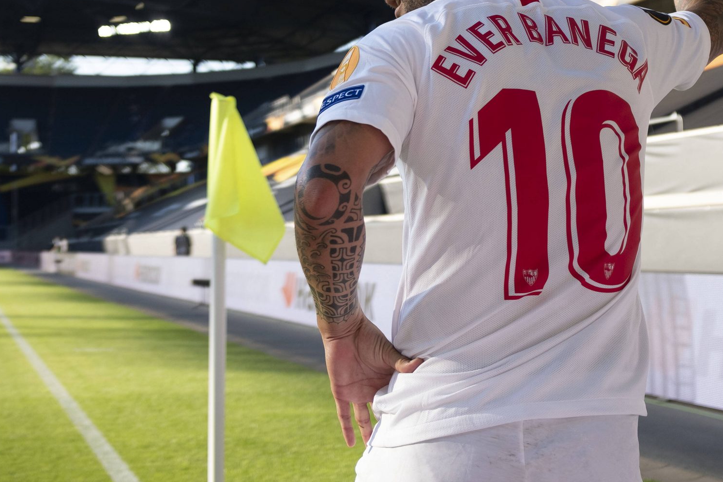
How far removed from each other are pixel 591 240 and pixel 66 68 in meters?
68.2

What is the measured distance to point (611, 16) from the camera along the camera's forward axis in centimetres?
177

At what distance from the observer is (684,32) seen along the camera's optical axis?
1.93m

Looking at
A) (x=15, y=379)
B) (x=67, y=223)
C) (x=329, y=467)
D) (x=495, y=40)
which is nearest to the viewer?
(x=495, y=40)

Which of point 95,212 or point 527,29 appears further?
point 95,212

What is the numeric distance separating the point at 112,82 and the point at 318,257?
178 feet

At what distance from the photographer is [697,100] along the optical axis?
12.0m

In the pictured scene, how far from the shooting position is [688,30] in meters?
1.95

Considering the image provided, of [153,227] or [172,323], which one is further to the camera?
[153,227]

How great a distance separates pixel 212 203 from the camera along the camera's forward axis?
3677mm

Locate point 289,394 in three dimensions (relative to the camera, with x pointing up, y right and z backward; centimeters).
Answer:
(-136, -64, -837)

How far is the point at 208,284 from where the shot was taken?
17909 millimetres

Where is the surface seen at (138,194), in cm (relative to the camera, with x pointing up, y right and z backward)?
(222, -1061, -4413)

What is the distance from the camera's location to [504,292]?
1.56 m

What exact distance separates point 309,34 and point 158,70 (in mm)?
11118

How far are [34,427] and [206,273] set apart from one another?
12569 millimetres

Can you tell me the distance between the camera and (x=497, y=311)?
1.56 m

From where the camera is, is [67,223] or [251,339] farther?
[67,223]

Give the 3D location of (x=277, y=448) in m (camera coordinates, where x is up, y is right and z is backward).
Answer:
(-1.36, -0.56, -6.22)

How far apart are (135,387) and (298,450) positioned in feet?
10.2

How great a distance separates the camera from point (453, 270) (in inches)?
61.6

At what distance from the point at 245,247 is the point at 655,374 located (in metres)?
4.90

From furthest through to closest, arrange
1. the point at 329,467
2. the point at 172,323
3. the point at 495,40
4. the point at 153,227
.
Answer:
the point at 153,227 > the point at 172,323 > the point at 329,467 > the point at 495,40
